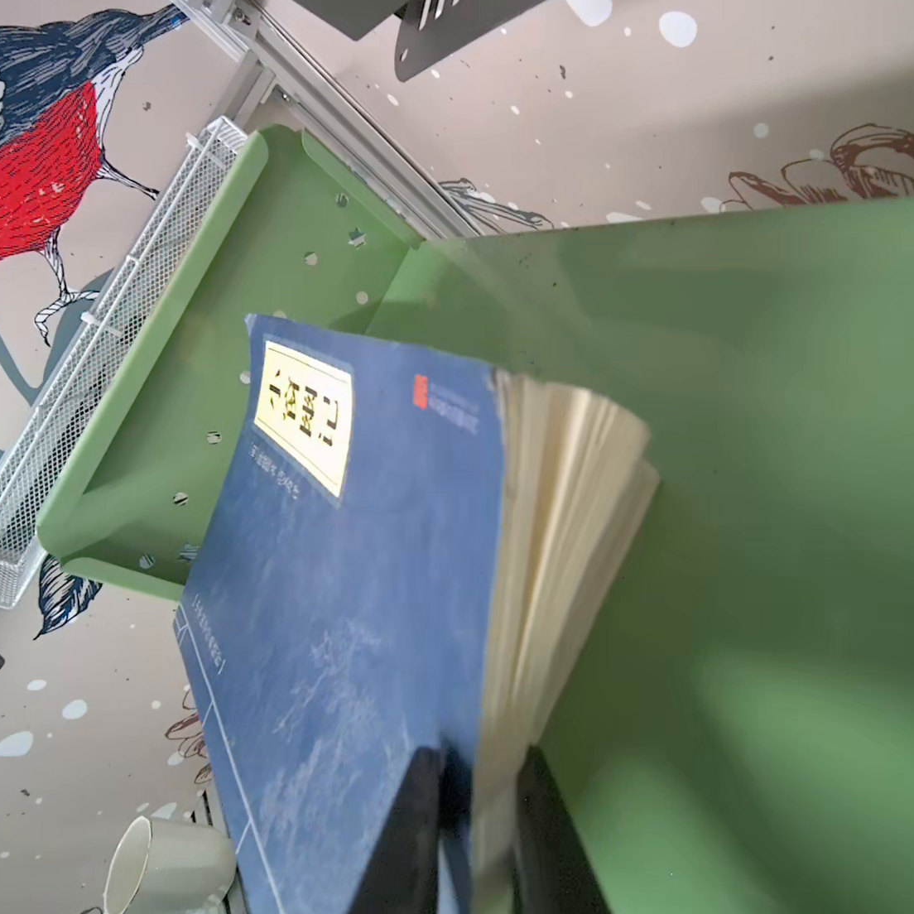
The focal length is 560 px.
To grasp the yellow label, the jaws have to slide left.
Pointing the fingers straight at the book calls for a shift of 0.6 centimeters left and 3.2 centimeters up.
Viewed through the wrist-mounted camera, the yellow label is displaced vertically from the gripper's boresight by 2.3 centimeters up.
